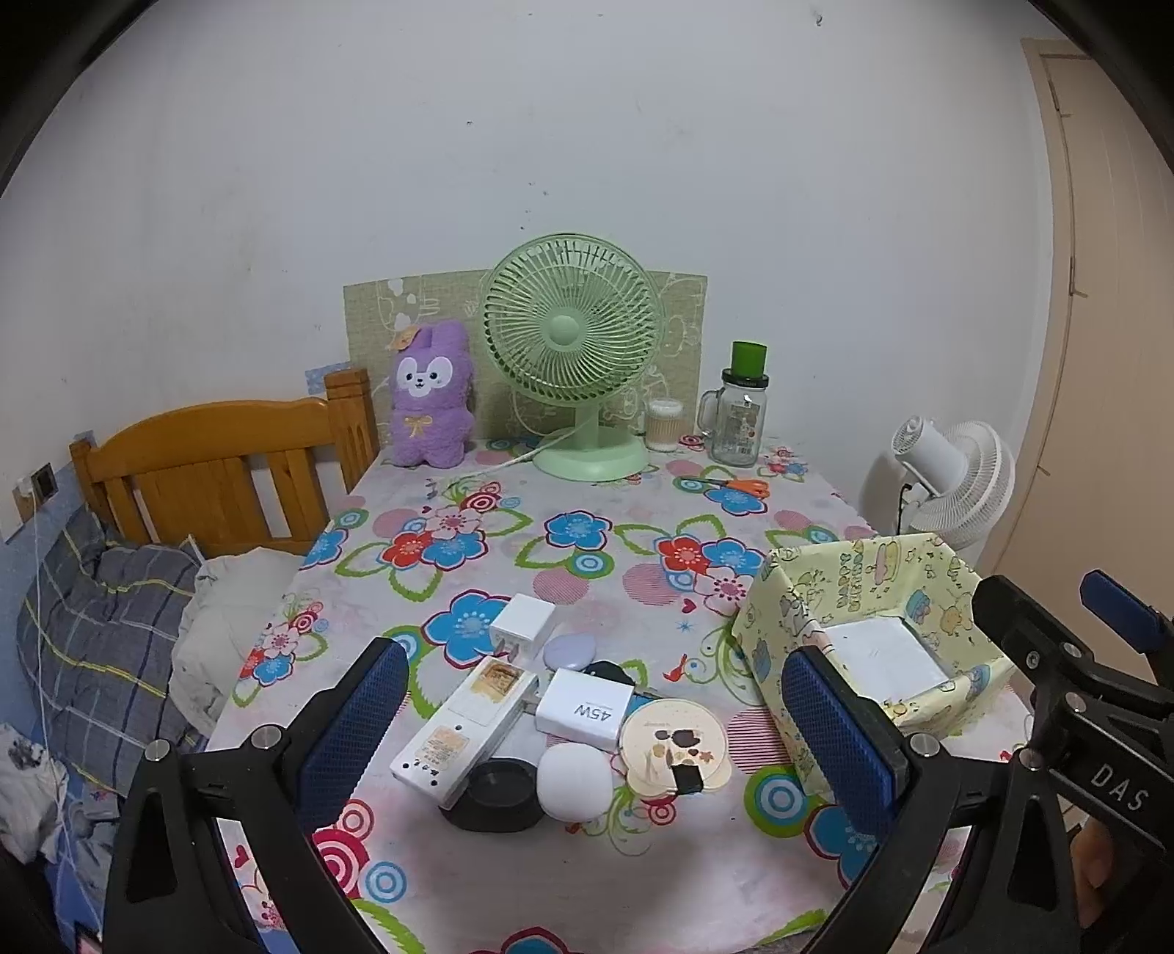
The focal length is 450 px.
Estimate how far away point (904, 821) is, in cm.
4.4
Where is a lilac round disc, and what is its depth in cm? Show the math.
Position in the image: (572, 650)
Endpoints: (544, 651), (595, 651)
Size in the image = 595 - 544 = 51 px
Physical size: about 4.1 cm
Depth = focal length * physical size / size in the image = 450 * 4.1 / 51 = 36.2 cm
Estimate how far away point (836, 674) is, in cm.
8.8
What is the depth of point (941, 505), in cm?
68.8
